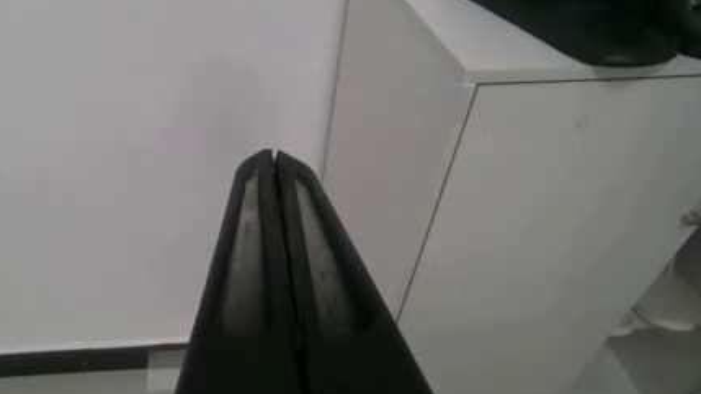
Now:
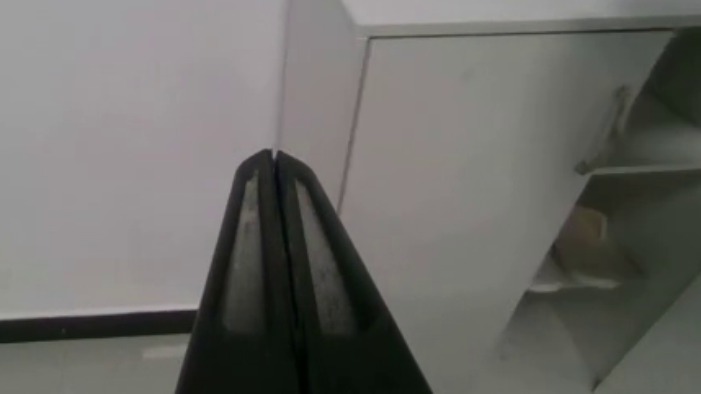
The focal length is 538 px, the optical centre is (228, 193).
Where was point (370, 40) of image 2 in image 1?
[477, 86]
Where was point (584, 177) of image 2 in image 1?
[690, 228]
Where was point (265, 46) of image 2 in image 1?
[313, 72]
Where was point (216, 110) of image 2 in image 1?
[256, 139]
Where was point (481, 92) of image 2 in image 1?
[593, 141]
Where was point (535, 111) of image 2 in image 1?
[649, 161]
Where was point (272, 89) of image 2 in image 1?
[317, 116]
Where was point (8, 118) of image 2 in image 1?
[33, 148]
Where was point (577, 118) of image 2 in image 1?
[695, 167]
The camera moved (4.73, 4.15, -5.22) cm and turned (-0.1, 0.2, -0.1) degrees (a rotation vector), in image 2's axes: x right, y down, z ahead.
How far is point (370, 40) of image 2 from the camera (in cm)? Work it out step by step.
Same point in image 1: (477, 86)
Lens distortion: small
Without the rotation = (477, 86) rotated by (0.1, -0.2, 0.1) degrees = (475, 86)
Shift in x = 475 − 370 = 105 px
Pixels from centre = 475 − 228 = 247 px
Depth = (focal length × move right − pixels from centre × move ahead) ÷ shift = (538 × 4.73 − 247 × (-5.22)) ÷ 105 = (2544.74 − (-1289.34)) ÷ 105 = 3834.08 ÷ 105 = 36.5 cm
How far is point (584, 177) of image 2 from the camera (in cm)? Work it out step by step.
Same point in image 1: (690, 228)
Lens distortion: too large to triangulate
Estimated depth ≈ 47.6 cm
